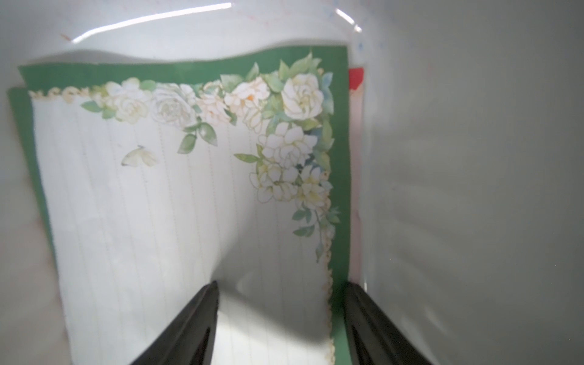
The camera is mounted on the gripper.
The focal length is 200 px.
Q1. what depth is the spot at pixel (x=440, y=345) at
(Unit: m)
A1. 0.099m

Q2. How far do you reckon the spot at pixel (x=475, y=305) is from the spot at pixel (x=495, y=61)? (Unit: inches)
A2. 4.0in

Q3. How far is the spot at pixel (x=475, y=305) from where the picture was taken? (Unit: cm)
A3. 9.6cm

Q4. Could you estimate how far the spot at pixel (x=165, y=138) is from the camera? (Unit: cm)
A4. 8.1cm

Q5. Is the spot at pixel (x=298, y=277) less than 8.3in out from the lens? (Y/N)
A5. Y

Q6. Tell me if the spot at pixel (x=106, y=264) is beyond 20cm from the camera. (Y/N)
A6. N

